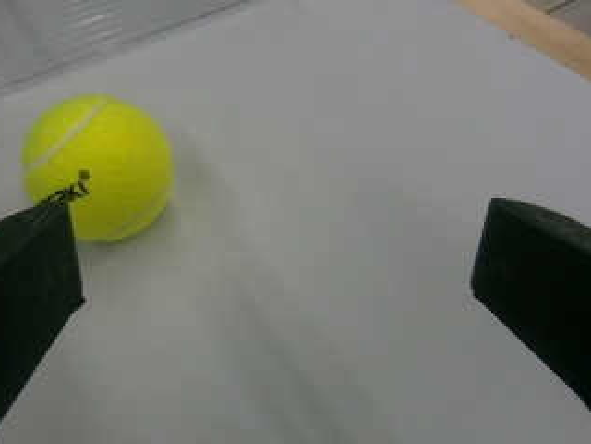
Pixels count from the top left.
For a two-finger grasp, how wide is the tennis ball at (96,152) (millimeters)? 61 mm
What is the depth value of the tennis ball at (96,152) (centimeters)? 15.9 cm
